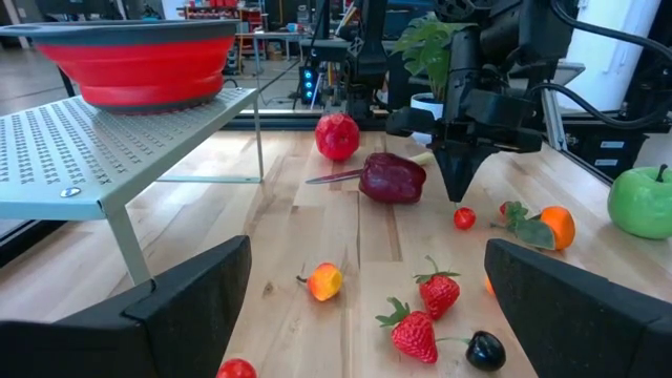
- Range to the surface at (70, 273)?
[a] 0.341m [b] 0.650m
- [a] 0.341m
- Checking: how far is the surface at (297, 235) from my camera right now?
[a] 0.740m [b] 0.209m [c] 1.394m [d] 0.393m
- [d] 0.393m
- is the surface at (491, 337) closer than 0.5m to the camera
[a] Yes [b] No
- [a] Yes
